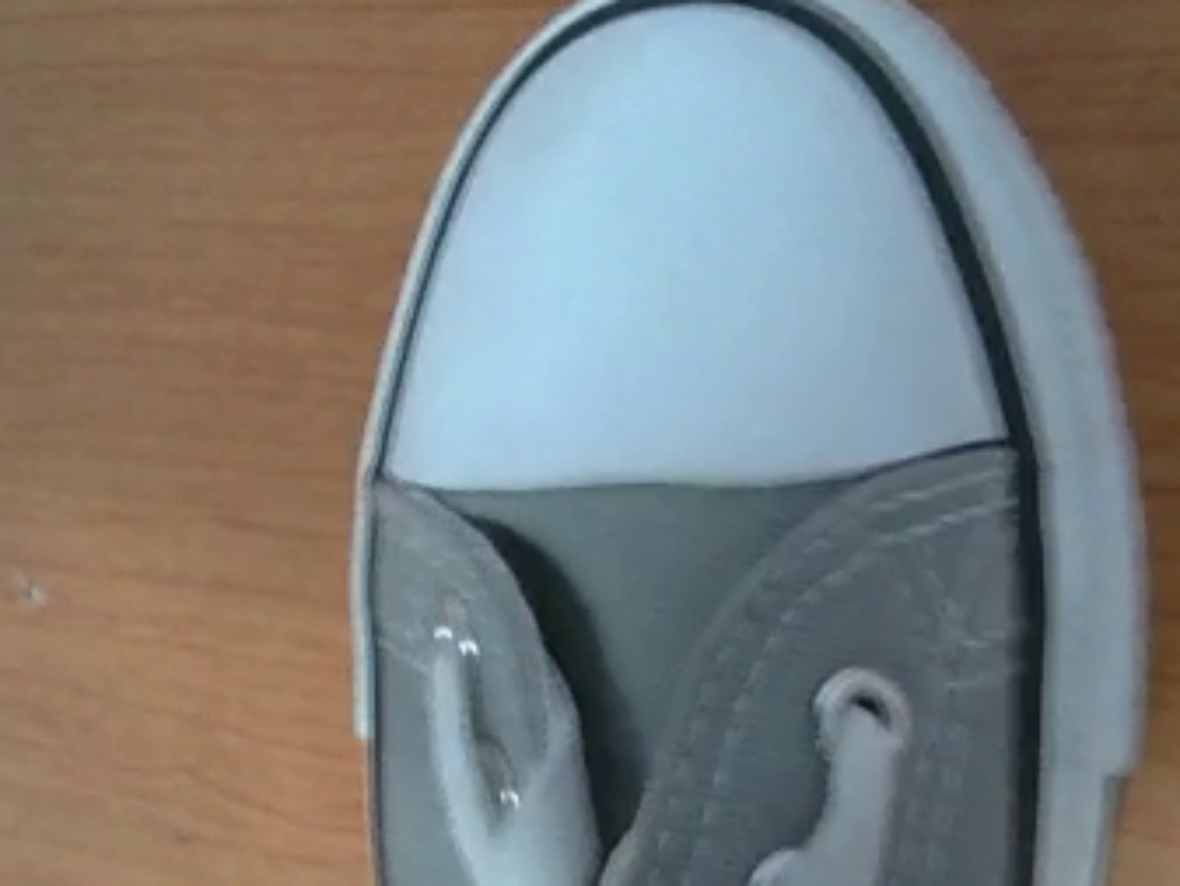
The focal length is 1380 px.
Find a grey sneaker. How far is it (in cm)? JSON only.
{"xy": [751, 590], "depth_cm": 11.9}
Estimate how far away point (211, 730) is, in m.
0.205
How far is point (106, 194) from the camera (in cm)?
20.9
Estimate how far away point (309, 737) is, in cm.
19.8
